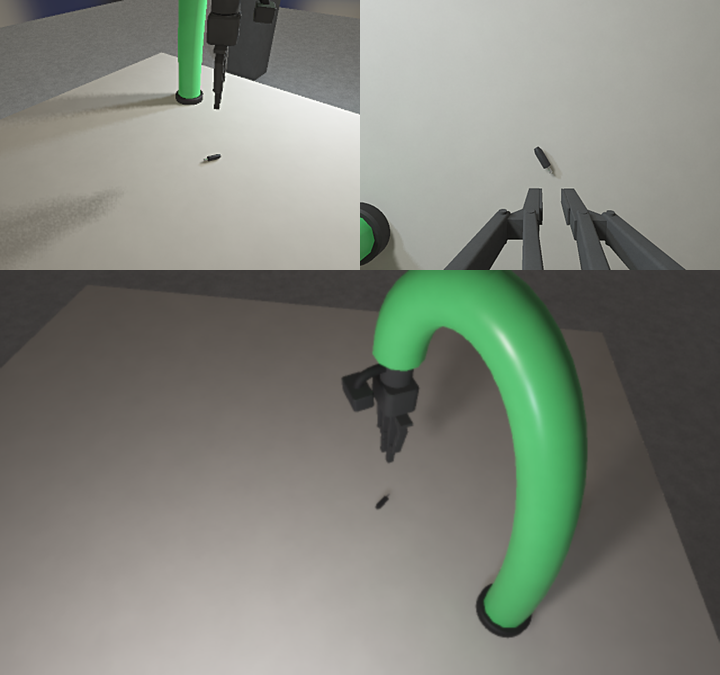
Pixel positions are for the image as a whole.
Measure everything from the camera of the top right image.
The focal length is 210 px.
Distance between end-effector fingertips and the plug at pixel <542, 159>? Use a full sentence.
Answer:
Measured at the fingertips, my distance to the plug at pixel <542, 159> is 5.6 inches.
